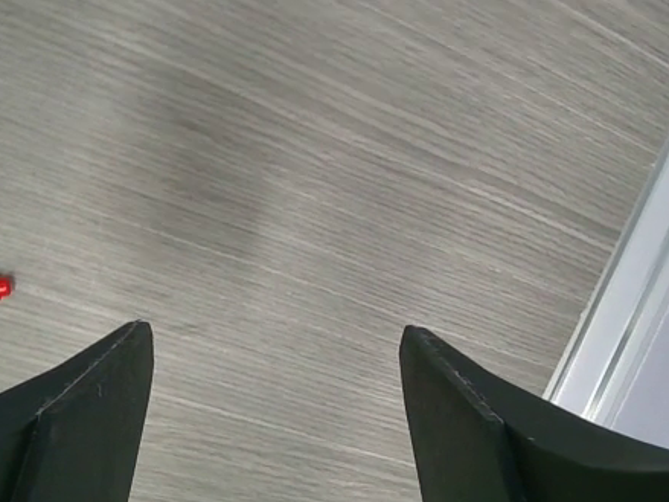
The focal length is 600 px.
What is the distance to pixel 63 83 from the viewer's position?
8.63 inches

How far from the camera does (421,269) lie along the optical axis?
0.282 metres

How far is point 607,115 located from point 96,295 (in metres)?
0.248

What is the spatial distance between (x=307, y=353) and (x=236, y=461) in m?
0.061

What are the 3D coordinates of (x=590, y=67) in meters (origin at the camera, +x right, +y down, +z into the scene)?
(0.118, -0.085, 0.287)

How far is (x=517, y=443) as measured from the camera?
7.8cm

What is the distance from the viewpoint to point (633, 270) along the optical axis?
0.333 metres

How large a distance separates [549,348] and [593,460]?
260 millimetres

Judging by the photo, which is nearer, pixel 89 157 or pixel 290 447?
pixel 89 157

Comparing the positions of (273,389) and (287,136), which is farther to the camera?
(273,389)

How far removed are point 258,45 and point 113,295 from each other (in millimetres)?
118

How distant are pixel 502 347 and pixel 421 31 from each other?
0.512 ft

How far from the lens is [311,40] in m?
0.245

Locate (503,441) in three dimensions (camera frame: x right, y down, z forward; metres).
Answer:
(0.023, 0.026, 0.081)

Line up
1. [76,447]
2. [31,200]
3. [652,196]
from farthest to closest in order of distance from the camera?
[652,196], [31,200], [76,447]

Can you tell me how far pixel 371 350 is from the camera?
0.928 feet

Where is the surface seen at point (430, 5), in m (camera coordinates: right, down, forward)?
(0.040, -0.104, 0.257)

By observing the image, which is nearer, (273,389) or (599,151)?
(273,389)

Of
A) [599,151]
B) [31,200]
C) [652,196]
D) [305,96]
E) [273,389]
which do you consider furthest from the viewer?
[652,196]

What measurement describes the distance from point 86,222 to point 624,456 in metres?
0.212

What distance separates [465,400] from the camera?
9.7 centimetres

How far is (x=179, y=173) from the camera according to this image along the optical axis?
239mm

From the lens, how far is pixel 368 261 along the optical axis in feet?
0.895
